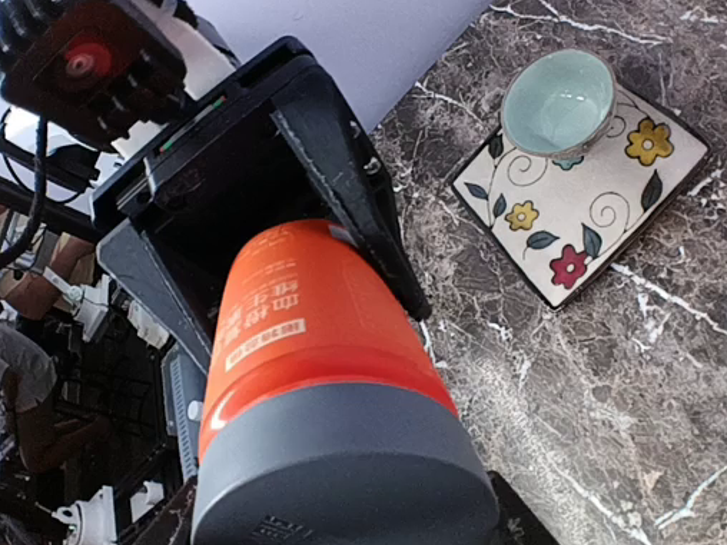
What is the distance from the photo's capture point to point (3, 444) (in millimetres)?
2239

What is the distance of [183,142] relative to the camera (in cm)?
15.2

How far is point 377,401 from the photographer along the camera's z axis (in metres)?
0.071

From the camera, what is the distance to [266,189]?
173mm

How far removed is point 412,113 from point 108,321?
104.6 cm

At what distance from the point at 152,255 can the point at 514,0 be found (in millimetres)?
637

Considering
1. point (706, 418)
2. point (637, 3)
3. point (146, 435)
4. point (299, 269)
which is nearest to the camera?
point (299, 269)

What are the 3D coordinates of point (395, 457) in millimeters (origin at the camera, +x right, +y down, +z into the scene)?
(4, 25, 63)

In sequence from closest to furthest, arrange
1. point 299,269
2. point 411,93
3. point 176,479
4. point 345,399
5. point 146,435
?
1. point 345,399
2. point 299,269
3. point 411,93
4. point 176,479
5. point 146,435

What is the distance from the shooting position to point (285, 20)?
23.45 inches

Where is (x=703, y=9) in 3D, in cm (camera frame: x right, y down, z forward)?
(36.5, -27.1, 38.1)

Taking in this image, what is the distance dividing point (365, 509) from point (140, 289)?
110 millimetres

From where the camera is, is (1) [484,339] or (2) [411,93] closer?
(1) [484,339]

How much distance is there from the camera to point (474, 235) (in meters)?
0.518

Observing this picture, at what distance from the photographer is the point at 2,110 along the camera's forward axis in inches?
20.72

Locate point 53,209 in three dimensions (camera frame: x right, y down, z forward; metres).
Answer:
(-0.472, -0.092, 0.641)

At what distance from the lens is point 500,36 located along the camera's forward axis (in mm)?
584

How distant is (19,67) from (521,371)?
43.2 centimetres

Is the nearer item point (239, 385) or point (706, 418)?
point (239, 385)

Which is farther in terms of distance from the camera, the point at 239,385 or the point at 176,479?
the point at 176,479

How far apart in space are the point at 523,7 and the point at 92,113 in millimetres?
627

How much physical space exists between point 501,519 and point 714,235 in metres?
0.378

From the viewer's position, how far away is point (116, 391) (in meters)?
2.791
